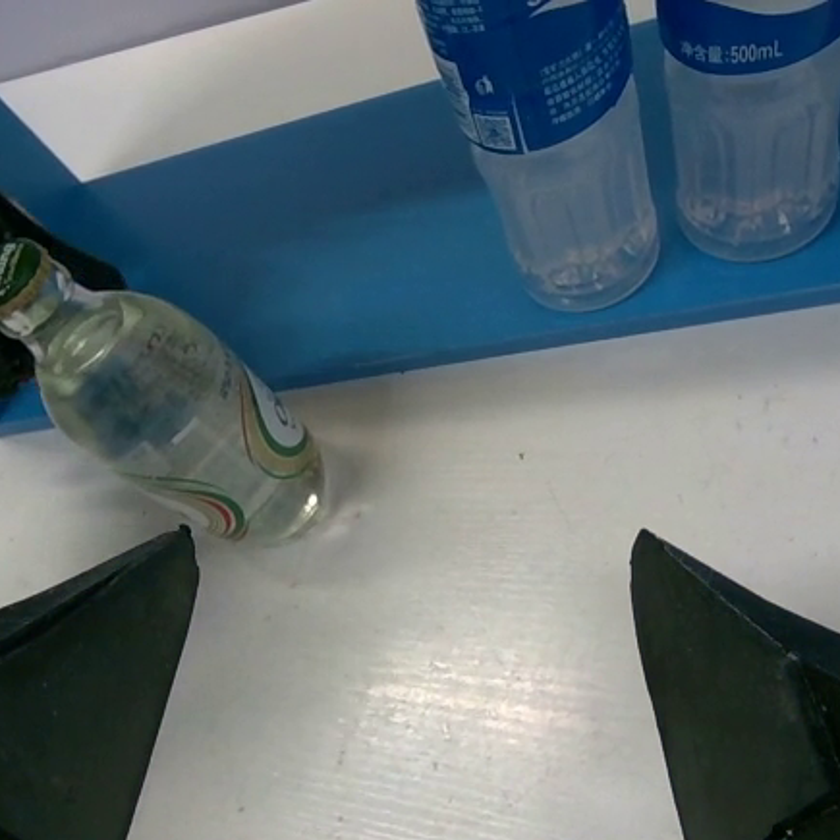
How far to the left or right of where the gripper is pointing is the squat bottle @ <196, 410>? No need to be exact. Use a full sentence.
Lining my fingers up with the squat bottle @ <196, 410> takes a sideways move of 8 centimetres left.

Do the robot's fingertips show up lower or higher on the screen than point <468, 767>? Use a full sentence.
In the image, the robot's fingertips appear higher than point <468, 767>.

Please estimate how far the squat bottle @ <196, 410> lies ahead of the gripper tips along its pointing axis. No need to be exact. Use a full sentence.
In the gripper's forward direction, the gap from the tips to the squat bottle @ <196, 410> measures 10 centimetres.

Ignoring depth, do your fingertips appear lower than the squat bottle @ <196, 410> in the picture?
Yes.

